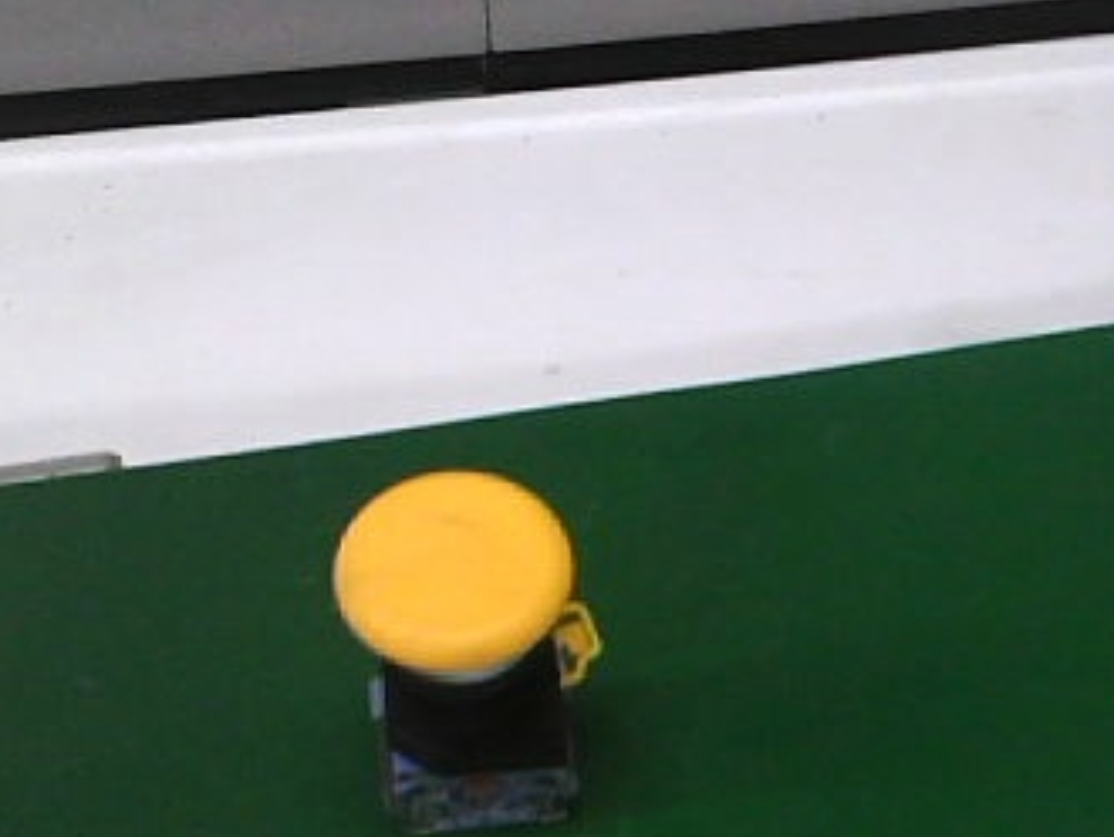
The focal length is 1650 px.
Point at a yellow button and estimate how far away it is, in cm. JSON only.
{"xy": [450, 565], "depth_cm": 27.0}
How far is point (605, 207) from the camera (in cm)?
50.5
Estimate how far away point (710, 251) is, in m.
0.499
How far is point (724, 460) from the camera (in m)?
0.371
